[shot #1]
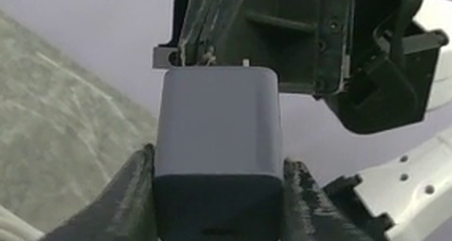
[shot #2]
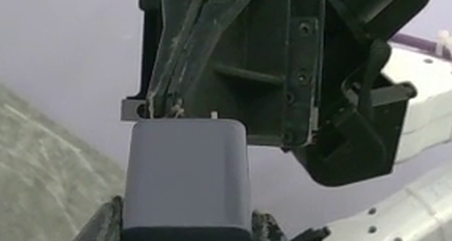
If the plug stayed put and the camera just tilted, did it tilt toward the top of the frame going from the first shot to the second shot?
yes
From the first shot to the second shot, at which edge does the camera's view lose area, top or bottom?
bottom
